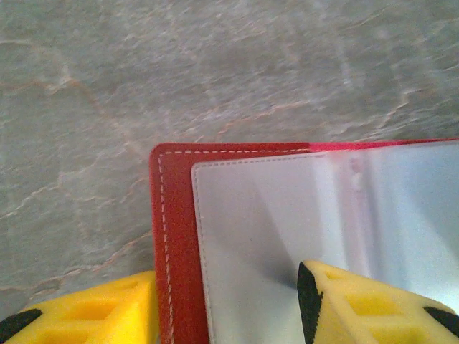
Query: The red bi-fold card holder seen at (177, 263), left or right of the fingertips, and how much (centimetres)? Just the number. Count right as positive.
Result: -1.7
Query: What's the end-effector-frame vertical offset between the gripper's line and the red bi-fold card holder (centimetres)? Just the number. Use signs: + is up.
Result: +0.5
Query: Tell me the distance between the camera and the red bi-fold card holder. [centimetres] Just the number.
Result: 9.2
